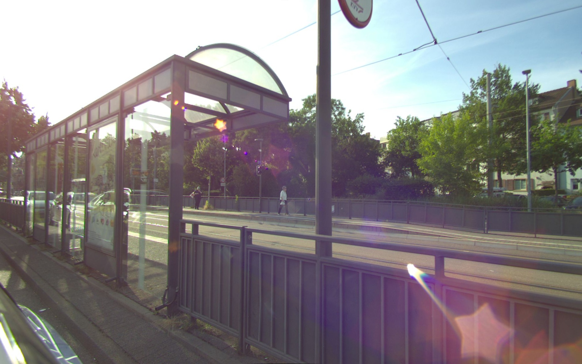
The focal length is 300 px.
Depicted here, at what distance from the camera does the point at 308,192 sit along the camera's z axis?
3379 cm

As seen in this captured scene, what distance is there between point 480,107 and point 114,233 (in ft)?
127

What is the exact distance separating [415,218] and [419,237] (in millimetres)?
3098

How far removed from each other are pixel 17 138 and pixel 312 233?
14.6 m

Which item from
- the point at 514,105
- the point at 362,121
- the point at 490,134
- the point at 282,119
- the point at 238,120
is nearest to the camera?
the point at 282,119

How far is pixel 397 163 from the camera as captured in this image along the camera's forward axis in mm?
29900

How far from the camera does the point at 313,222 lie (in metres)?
13.0

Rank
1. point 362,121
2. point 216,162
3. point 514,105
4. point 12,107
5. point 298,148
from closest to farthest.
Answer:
point 12,107, point 216,162, point 298,148, point 514,105, point 362,121

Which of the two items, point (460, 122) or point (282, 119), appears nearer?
point (282, 119)

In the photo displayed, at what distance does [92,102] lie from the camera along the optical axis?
4.67m

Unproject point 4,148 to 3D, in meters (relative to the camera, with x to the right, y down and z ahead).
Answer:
(-12.93, -1.43, 13.87)

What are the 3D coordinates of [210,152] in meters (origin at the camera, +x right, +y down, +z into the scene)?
(-5.41, -1.94, 21.49)

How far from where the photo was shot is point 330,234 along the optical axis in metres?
11.6

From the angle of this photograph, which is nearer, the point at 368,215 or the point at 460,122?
the point at 368,215

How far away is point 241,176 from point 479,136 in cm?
2114

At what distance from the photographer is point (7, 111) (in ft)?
44.1

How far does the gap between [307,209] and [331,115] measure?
1495 cm

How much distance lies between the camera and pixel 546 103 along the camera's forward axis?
134 feet

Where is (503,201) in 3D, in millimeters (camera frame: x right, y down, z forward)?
(14329, 1301, 20007)

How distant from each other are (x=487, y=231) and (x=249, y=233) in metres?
8.88

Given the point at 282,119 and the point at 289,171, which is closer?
the point at 282,119

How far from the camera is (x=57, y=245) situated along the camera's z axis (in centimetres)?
703

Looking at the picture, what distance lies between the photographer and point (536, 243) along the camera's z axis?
8.38 metres
